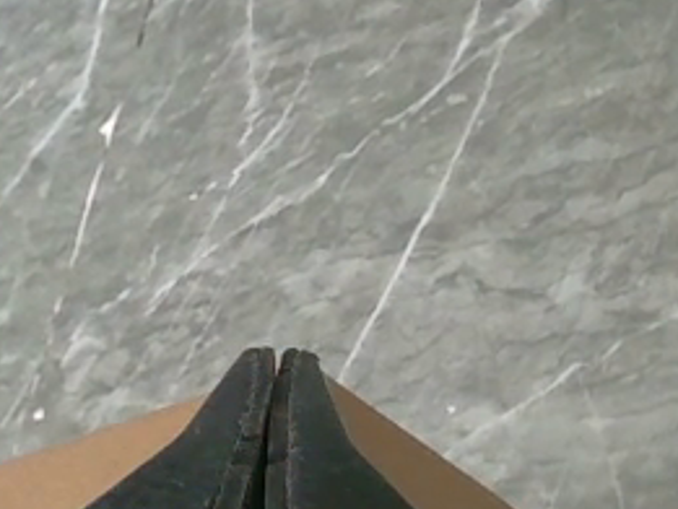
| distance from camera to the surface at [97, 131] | 54.0 centimetres |
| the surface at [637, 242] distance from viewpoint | 35.0 centimetres |
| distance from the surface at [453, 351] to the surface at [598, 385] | 5.5 centimetres |
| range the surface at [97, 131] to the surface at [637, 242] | 30.4 centimetres |
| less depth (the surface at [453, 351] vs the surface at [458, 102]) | the surface at [453, 351] |
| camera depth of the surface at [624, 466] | 31.6 centimetres |
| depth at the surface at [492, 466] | 33.7 centimetres |
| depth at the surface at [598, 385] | 33.3 centimetres |
